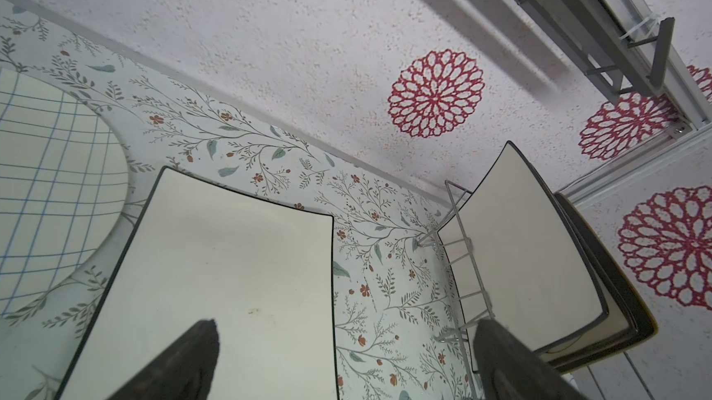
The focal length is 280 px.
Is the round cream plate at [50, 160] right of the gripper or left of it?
left

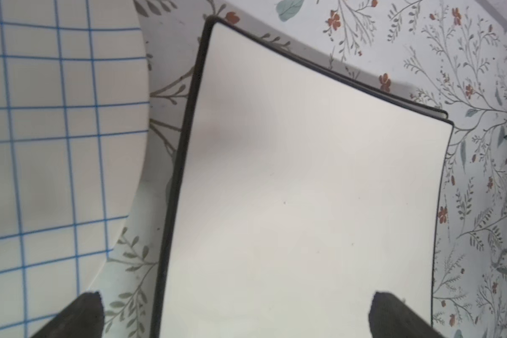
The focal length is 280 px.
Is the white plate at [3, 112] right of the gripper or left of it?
left

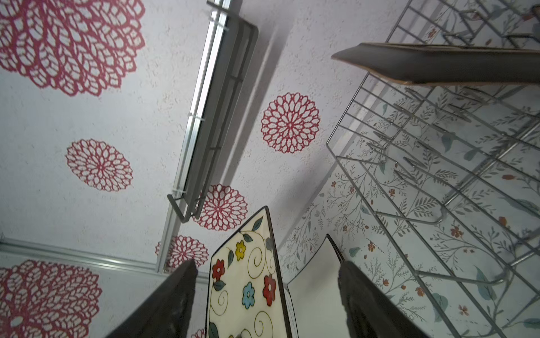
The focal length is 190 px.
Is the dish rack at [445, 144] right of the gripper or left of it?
right

